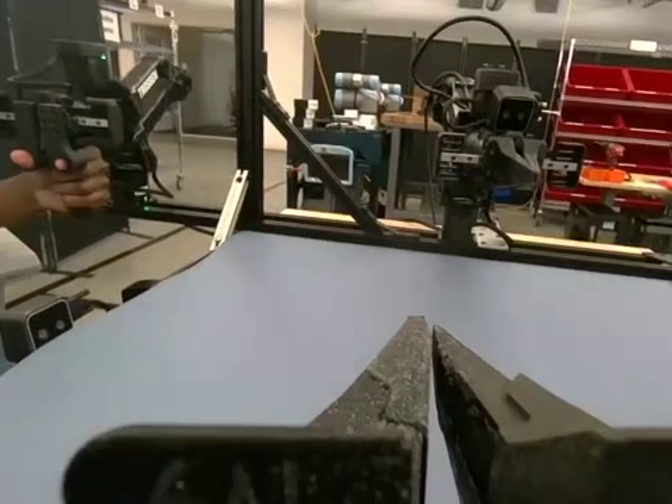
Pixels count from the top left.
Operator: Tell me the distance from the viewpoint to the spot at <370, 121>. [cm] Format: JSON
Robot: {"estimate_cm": 267.9}
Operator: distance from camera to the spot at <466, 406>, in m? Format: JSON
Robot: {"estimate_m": 0.071}
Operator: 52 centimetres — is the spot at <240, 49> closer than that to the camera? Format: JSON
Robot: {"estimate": false}
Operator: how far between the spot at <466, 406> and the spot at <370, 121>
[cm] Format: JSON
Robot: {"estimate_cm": 273.3}
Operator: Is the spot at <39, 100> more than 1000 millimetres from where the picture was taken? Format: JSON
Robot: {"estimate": false}
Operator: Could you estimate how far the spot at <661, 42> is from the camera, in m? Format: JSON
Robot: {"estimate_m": 3.645}
